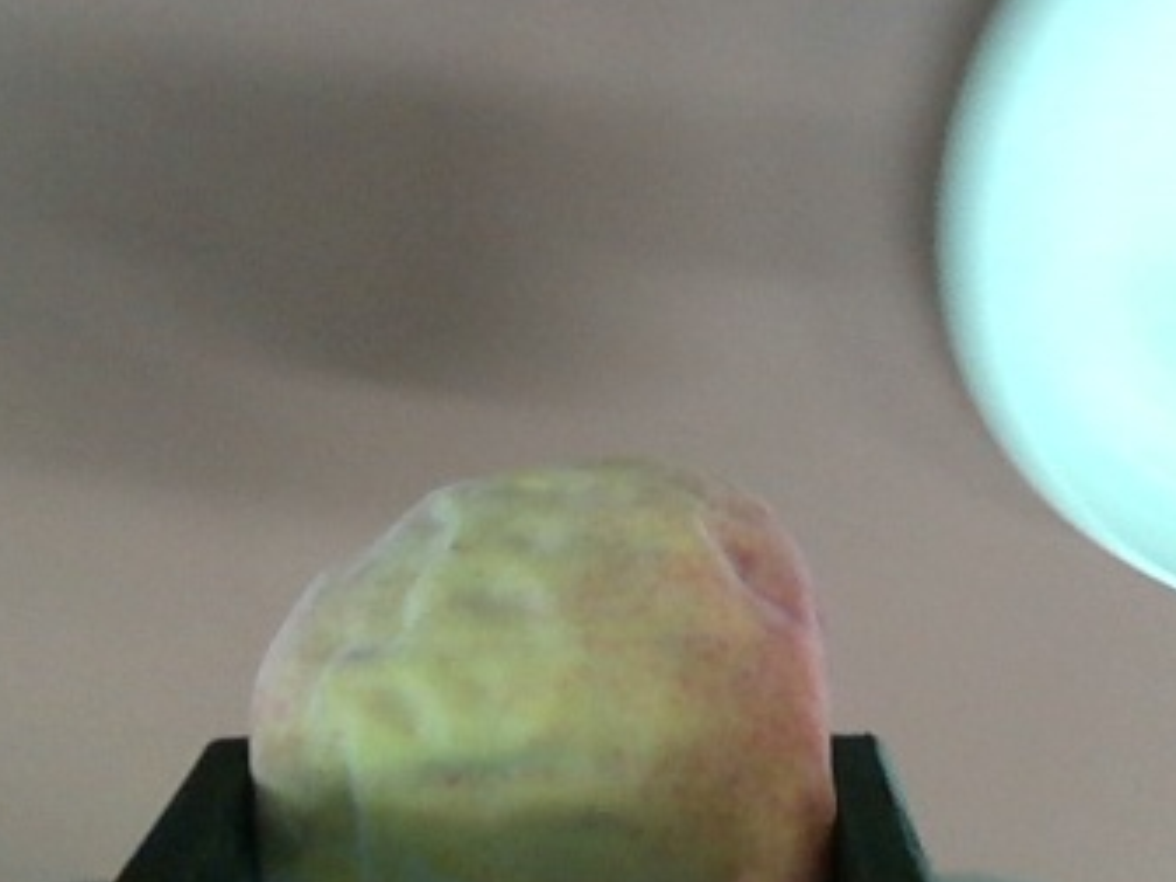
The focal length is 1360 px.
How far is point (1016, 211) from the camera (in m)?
0.29
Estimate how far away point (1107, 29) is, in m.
0.28
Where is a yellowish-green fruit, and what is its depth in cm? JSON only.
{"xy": [544, 796], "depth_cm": 13.1}
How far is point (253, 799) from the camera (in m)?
0.14
